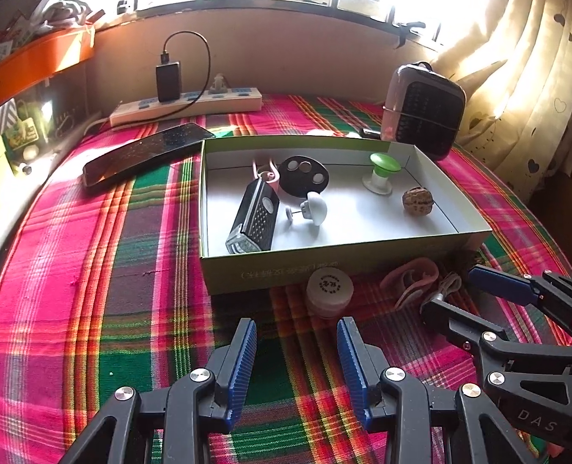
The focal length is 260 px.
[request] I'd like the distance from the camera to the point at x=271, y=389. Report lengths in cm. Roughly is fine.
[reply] Measured from the camera, the point at x=271, y=389 is 12 cm away.
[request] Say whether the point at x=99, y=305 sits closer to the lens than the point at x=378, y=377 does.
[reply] No
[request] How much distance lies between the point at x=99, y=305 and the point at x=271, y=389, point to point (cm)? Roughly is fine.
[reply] distance from the point at x=99, y=305 to the point at x=271, y=389 is roughly 12 cm
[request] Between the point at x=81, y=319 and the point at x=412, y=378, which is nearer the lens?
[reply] Of the point at x=412, y=378 and the point at x=81, y=319, the camera is closer to the point at x=412, y=378.
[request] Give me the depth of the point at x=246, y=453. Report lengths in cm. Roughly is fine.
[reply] The distance from the camera to the point at x=246, y=453 is 9 cm.
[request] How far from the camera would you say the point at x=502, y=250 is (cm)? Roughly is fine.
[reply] Looking through the camera, the point at x=502, y=250 is about 22 cm away.
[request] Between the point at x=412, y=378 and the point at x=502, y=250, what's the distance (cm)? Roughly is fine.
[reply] The point at x=412, y=378 and the point at x=502, y=250 sit about 26 cm from each other.
